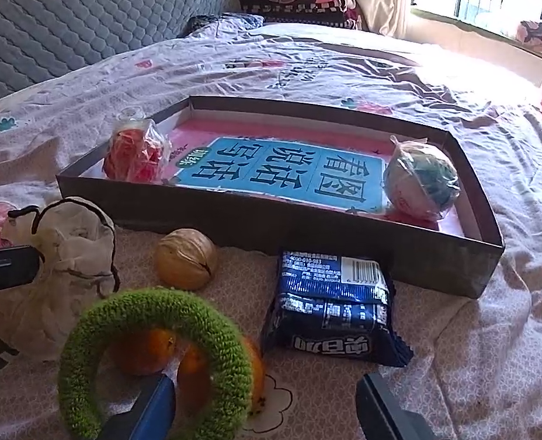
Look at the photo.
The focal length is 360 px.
How far would I have to move to get from point (121, 346) to point (34, 374) in a straight line, in cm? Return JSON.
=> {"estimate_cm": 5.6}
What distance separates point (88, 99) from the camera, in cm? Return JSON.
=> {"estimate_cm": 49.5}
Next, the distance between point (381, 224) and point (171, 45). Measure in cm. Return JSON.
=> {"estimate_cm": 84.6}
How much distance separates the camera from point (146, 311), in cm? Return JSON.
=> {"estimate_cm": 12.2}
What's the camera's distance to point (121, 346), in cm? Return JSON.
=> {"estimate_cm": 13.8}
Which of point (171, 45) and point (55, 398) is the camera farther from? Return JSON.
=> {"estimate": "point (171, 45)"}
Let me know the depth of point (381, 224). Measure in cm. Return JSON.
=> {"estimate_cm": 18.4}
Compute the depth of point (34, 374) in camera coordinates. Measure in cm. Return JSON.
=> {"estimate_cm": 13.6}
